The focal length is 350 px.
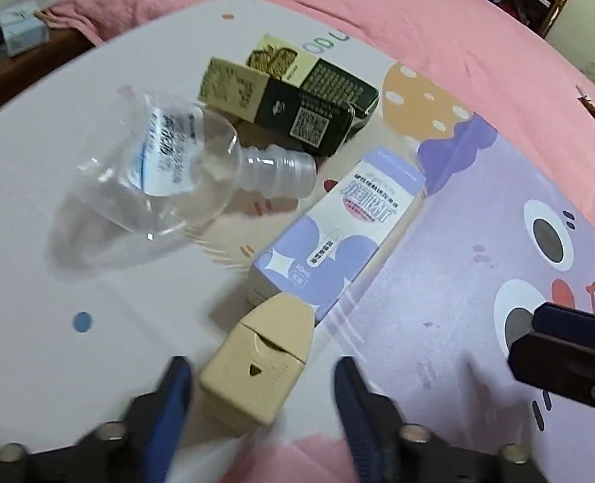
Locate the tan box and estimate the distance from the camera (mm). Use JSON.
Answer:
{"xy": [259, 377], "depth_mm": 94}

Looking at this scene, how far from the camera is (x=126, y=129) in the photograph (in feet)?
0.48

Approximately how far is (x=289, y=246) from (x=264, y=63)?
14.8 centimetres

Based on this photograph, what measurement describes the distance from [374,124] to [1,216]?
0.860 feet

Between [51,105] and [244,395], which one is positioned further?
[51,105]

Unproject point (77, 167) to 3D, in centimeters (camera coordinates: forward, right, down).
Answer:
(18.4, -13.4, -5.0)

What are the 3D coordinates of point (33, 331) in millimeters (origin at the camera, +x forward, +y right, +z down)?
(133, -129, 42)

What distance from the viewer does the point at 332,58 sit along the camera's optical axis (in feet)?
0.95

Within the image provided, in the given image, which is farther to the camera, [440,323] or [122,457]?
[440,323]

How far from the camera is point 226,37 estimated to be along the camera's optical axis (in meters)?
0.28

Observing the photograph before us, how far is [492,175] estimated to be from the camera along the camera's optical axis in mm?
255

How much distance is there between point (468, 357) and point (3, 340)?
25.0 cm

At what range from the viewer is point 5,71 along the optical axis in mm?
481

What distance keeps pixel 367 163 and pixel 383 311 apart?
7.6 cm

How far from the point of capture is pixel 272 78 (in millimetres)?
174

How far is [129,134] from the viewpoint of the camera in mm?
146

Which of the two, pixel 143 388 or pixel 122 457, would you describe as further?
pixel 143 388

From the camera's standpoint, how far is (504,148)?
282 millimetres
